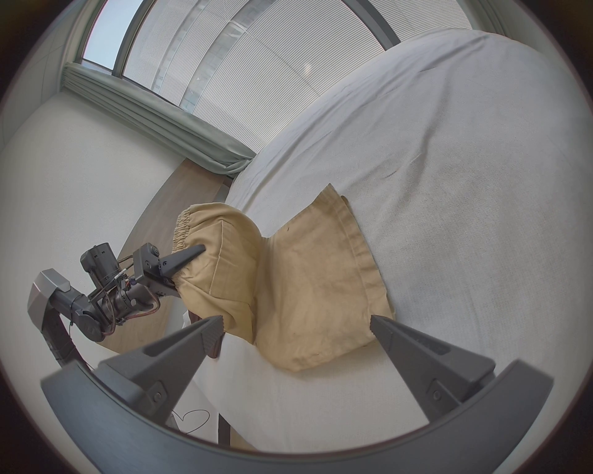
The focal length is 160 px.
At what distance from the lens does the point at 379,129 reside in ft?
0.897

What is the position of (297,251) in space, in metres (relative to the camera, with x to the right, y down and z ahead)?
(0.003, 0.025, 0.281)

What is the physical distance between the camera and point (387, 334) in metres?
0.073

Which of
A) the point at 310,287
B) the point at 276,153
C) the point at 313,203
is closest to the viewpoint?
the point at 310,287

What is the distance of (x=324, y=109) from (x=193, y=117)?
101.8cm

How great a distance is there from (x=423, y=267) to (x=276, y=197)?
426 mm

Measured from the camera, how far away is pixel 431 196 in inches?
6.17

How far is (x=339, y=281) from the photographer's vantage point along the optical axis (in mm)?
208

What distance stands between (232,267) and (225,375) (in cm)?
30.0

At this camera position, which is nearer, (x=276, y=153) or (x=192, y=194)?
(x=276, y=153)

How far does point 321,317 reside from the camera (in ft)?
0.650

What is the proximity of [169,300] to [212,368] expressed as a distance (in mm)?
600

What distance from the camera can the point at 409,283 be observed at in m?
0.144

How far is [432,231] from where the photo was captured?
14.4 centimetres

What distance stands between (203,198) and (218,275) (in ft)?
3.748

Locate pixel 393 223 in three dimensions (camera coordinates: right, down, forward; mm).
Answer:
(125, -18, 186)

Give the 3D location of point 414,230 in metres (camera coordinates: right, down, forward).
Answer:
(0.139, -0.008, 0.162)

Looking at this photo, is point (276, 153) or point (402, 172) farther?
point (276, 153)

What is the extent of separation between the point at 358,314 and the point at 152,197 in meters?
1.346

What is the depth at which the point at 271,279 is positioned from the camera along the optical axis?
305 mm

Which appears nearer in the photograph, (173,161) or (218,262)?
(218,262)

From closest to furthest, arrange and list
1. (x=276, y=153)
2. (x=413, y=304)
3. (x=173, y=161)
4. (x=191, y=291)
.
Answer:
(x=413, y=304)
(x=191, y=291)
(x=276, y=153)
(x=173, y=161)

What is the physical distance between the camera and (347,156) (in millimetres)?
314
